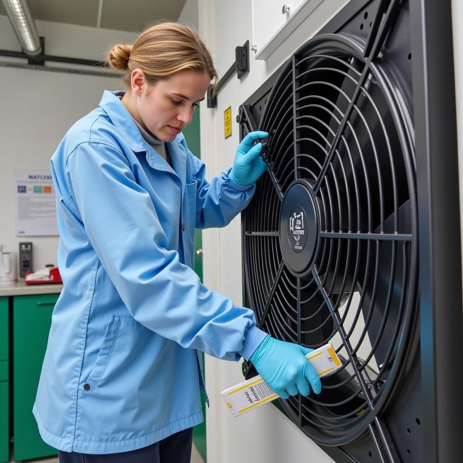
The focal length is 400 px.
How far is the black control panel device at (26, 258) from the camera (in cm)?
287.5
